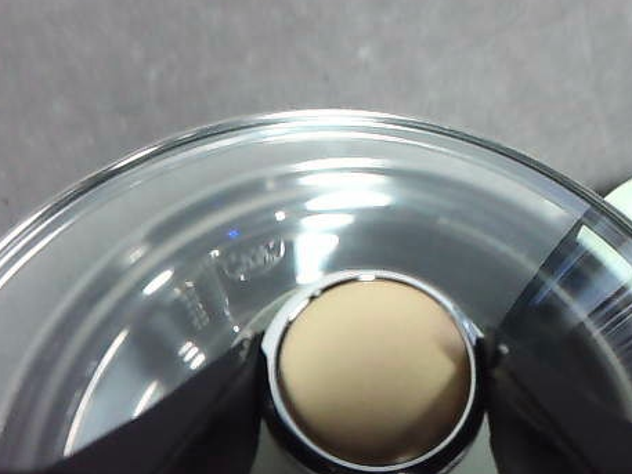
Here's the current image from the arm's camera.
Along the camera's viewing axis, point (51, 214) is 18.8cm out.
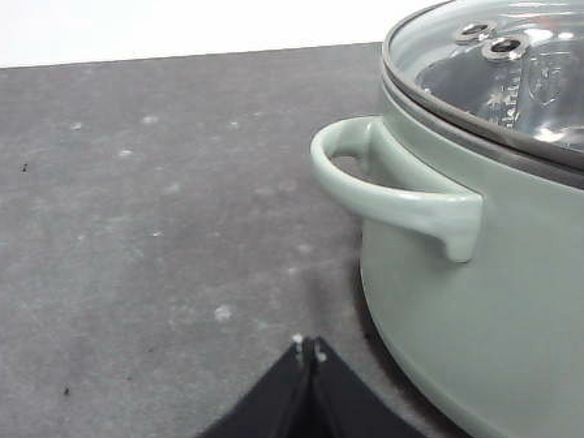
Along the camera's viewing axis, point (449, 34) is 30.6cm out.
